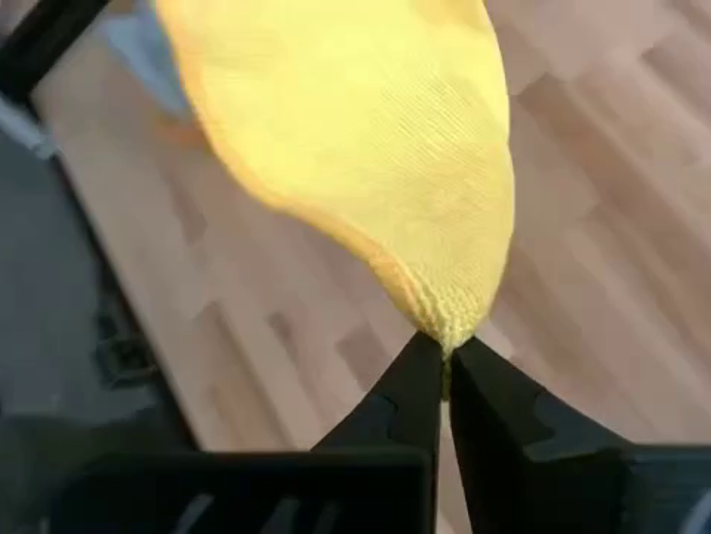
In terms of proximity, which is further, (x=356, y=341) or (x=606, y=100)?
(x=356, y=341)

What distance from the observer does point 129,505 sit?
1.46 inches

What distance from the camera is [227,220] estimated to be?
20.68 inches

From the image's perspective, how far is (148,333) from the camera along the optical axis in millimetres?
553

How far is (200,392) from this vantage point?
513mm

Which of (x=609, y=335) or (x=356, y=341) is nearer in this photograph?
(x=609, y=335)

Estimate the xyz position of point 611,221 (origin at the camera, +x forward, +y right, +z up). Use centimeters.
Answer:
(36.2, 20.2, 3.6)

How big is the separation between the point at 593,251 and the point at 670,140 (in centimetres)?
10.4

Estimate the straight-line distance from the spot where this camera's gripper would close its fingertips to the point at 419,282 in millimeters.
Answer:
18

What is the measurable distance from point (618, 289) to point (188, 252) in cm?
43.0

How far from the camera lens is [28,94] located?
0.695 m

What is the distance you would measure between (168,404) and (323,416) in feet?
0.615

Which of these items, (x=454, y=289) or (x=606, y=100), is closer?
(x=454, y=289)

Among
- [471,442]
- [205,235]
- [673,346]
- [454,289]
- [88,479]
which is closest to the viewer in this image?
[88,479]

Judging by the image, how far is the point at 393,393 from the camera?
0.073 m

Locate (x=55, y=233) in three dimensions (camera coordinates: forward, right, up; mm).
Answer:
(1939, -1144, 128)

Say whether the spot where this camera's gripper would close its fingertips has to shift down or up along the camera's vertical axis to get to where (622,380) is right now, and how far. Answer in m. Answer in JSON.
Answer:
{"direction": "down", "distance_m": 0.067}

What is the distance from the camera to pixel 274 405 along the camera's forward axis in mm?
473

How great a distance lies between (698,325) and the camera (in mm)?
328

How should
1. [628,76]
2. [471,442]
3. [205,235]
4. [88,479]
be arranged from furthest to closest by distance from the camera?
[205,235] > [628,76] > [471,442] > [88,479]

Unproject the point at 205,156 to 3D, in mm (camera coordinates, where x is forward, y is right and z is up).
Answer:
(549, -165, 123)

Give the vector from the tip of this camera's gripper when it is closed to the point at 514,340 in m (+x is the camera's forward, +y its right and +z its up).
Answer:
(0.275, 0.110, -0.041)

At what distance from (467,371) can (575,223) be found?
0.337m

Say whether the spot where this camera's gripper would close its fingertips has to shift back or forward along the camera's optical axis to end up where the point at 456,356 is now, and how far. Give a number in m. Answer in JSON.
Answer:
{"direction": "back", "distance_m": 0.018}

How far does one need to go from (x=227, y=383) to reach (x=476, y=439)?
45.8 centimetres

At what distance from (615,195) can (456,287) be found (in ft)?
1.069

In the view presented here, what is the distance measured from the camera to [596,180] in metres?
0.370
